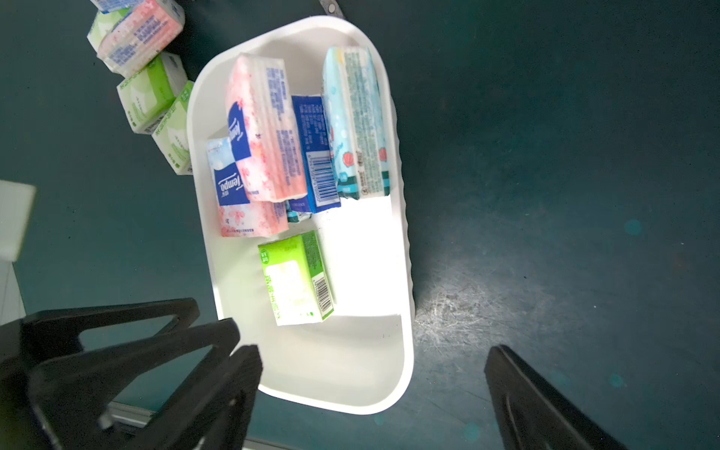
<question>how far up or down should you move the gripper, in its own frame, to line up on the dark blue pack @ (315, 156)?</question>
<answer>4.6 cm up</answer>
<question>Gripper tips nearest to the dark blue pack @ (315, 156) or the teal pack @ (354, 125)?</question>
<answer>The teal pack</answer>
